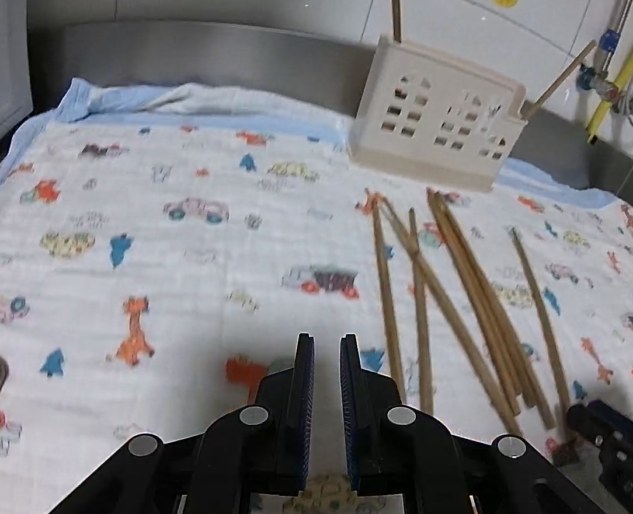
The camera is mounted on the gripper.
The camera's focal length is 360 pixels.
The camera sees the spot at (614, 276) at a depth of 36.3 cm.
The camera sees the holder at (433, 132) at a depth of 35.6 cm.
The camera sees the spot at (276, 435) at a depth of 7.1 cm.
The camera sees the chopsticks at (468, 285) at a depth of 27.9 cm.
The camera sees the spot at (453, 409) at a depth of 19.8 cm.
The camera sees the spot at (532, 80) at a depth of 44.2 cm.
